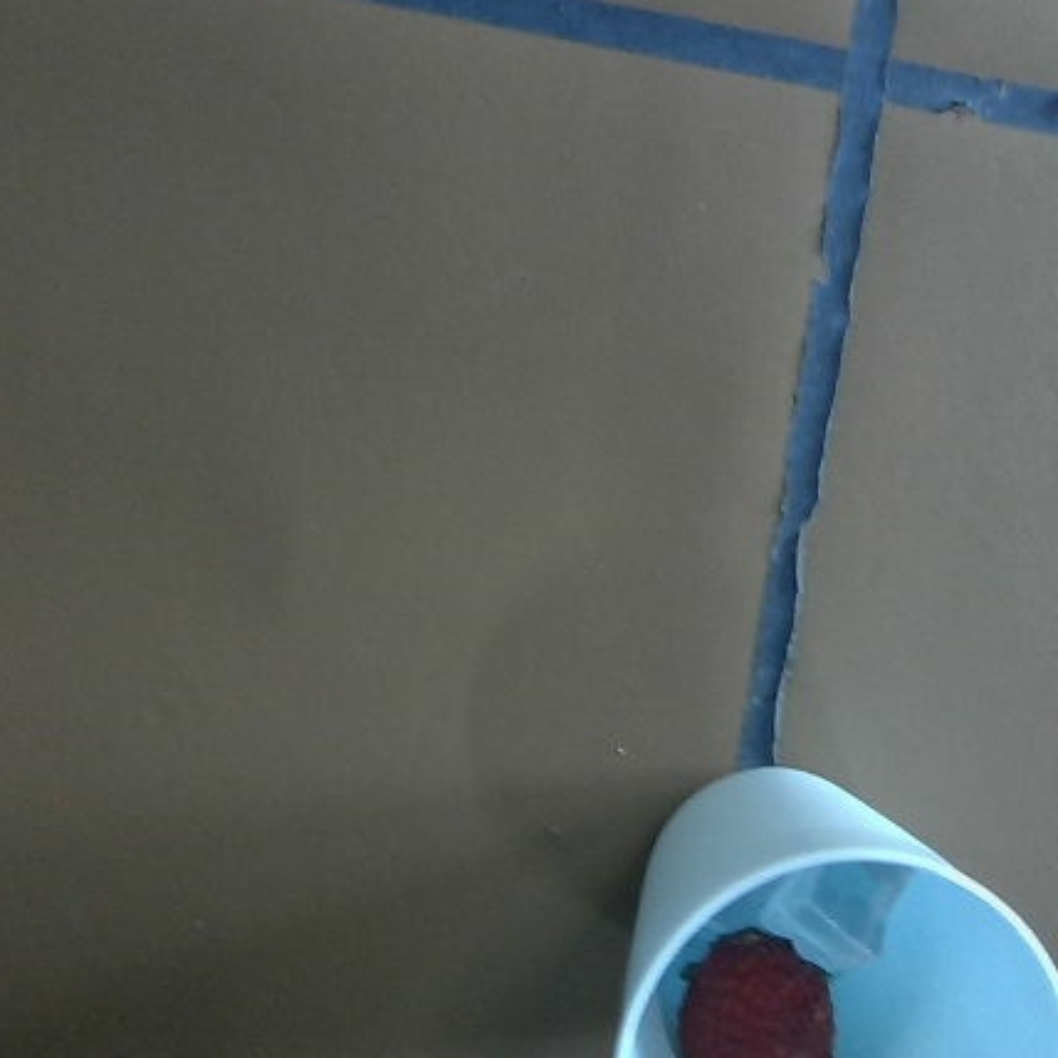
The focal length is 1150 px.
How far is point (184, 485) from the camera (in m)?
0.25
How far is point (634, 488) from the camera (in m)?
0.26
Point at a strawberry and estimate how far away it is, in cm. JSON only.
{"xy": [757, 1012], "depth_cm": 23.8}
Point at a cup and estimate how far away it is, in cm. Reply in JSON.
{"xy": [861, 992], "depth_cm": 24.9}
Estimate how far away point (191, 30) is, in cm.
24.5
